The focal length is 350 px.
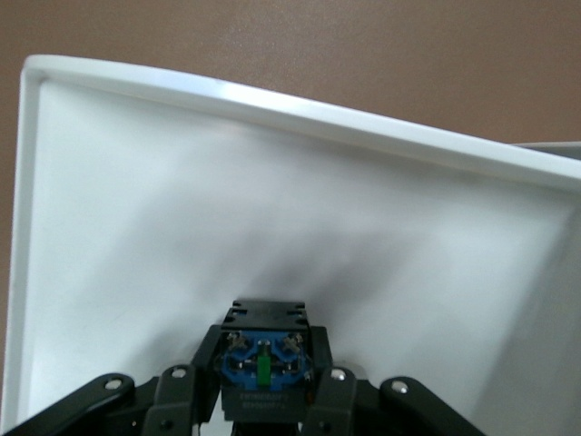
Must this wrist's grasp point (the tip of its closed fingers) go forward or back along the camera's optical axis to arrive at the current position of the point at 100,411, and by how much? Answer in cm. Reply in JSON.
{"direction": "back", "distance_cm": 6.5}

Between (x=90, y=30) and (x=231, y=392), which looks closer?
(x=231, y=392)

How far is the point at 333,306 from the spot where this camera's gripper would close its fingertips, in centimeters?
4.2

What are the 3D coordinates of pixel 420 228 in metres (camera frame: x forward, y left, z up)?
(0.157, -0.057, -0.004)

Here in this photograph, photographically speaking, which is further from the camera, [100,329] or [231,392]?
[100,329]

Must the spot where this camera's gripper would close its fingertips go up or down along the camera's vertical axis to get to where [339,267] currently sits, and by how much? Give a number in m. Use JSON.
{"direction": "up", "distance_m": 0.035}

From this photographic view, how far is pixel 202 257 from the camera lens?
17.5 cm

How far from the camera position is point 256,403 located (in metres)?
0.14

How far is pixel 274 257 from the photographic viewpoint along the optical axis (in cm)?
18.3

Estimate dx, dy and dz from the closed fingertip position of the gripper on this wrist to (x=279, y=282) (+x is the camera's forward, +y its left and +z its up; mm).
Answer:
(20, -4, 27)

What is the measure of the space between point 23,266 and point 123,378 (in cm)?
9.0

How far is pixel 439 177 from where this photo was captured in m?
0.15

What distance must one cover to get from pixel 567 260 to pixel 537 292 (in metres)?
0.02

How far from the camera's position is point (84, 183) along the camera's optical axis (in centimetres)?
15.8

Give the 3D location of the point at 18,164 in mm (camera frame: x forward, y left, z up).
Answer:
(148, 116, 23)

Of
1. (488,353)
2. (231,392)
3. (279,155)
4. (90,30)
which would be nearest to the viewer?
(231,392)

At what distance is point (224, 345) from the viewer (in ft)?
0.49

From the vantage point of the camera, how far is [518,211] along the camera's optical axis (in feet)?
0.49

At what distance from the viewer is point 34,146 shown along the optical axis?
149 millimetres

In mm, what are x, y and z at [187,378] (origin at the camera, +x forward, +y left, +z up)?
(115, 35, -52)

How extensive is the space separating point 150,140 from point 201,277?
0.232 ft

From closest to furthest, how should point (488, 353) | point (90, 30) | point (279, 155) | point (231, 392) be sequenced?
point (231, 392)
point (279, 155)
point (488, 353)
point (90, 30)

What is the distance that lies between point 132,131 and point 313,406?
132 mm

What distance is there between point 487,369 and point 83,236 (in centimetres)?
21.9

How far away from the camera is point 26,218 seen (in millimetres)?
157

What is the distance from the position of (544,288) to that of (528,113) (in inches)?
4.99

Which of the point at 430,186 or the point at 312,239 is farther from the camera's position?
the point at 312,239
